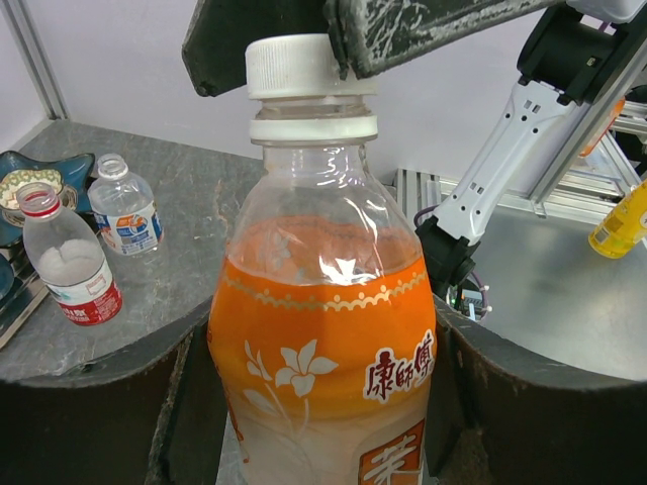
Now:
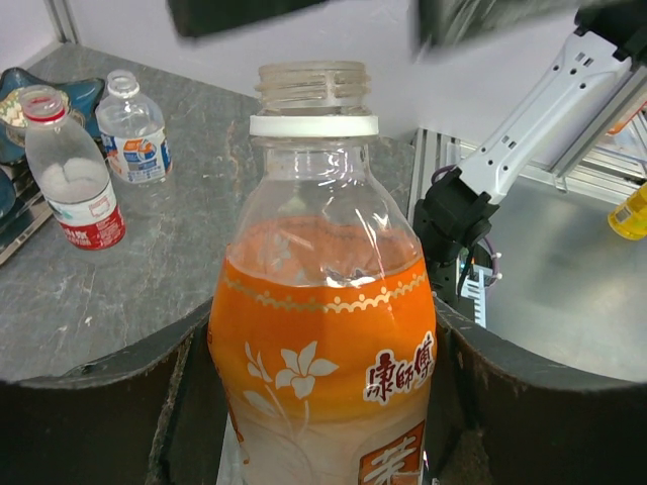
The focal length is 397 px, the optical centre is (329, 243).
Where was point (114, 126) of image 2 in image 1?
[106, 205]
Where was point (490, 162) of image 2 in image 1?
[463, 208]
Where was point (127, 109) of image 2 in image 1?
[118, 188]
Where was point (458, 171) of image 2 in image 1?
[434, 219]
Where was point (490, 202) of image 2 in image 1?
[470, 244]
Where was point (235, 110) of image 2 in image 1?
[220, 169]
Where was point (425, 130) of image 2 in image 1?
[404, 170]
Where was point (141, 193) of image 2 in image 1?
[135, 262]
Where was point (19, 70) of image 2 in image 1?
[13, 152]
